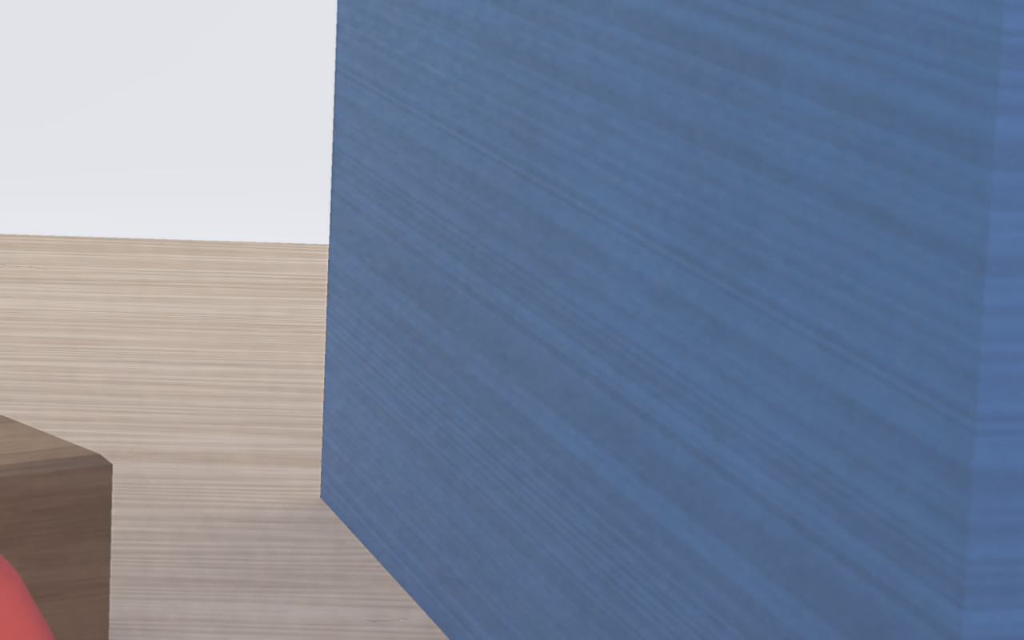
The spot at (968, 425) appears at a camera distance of 37.3 cm.
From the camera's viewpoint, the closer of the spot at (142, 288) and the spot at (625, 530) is the spot at (625, 530).
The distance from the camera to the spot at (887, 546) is 39.5 cm.
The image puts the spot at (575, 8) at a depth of 50.8 cm.
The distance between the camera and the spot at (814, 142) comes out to 41.6 cm.
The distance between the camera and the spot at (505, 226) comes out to 54.4 cm.
